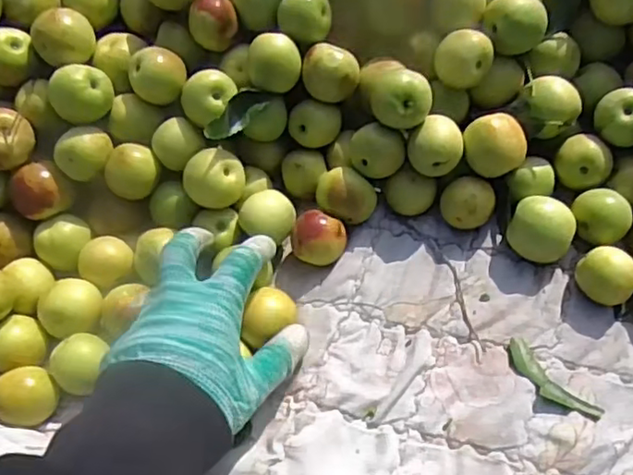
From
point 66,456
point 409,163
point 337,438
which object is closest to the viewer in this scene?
point 66,456

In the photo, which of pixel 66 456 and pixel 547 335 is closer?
pixel 66 456

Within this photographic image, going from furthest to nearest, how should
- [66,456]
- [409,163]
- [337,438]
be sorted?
[409,163]
[337,438]
[66,456]

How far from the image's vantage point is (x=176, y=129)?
409 millimetres

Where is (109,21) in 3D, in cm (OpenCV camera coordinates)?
(-14.2, -14.8, 43.5)

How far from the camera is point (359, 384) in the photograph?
375 mm

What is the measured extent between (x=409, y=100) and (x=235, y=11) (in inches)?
5.23

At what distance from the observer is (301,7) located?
0.398 meters

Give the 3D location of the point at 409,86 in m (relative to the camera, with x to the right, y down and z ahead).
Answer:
(0.056, -0.091, 0.379)

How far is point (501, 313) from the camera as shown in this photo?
1.282ft

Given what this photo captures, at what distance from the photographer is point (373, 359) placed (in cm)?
38.5

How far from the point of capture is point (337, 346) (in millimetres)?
386

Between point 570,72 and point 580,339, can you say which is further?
point 570,72

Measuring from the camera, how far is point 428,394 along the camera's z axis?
37.0cm

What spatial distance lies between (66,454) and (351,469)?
0.153m

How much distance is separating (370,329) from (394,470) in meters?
0.086

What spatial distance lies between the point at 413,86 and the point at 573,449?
226 millimetres

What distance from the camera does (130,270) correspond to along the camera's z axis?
418mm

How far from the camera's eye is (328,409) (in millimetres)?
367

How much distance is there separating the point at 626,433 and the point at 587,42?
249 millimetres

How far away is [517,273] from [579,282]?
3.7 cm

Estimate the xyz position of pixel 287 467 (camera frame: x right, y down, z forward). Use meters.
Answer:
(-0.016, 0.127, 0.349)
